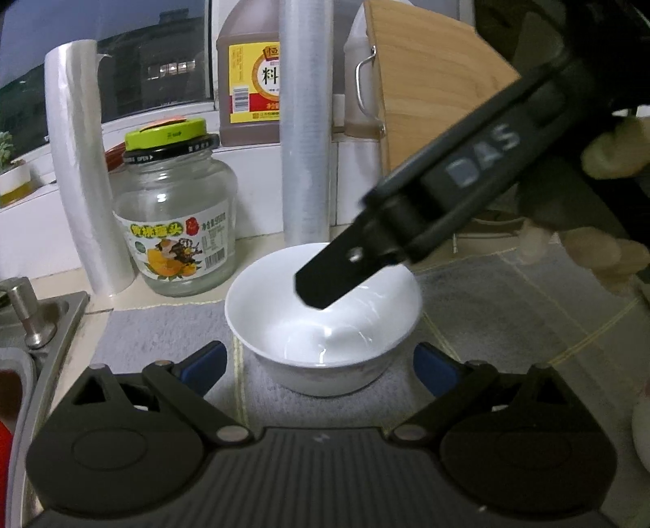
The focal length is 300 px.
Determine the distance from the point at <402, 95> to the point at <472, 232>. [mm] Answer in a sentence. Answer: The distance of the point at <402, 95> from the point at <472, 232> is about 210 mm.
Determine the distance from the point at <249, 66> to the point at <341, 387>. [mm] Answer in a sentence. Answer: The distance of the point at <249, 66> from the point at <341, 387> is about 317 mm.
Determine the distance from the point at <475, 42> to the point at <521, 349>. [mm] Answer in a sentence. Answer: The distance of the point at <475, 42> from the point at <521, 349> is about 374 mm.
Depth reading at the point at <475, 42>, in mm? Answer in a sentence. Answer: In camera coordinates, the point at <475, 42> has a depth of 272 mm.
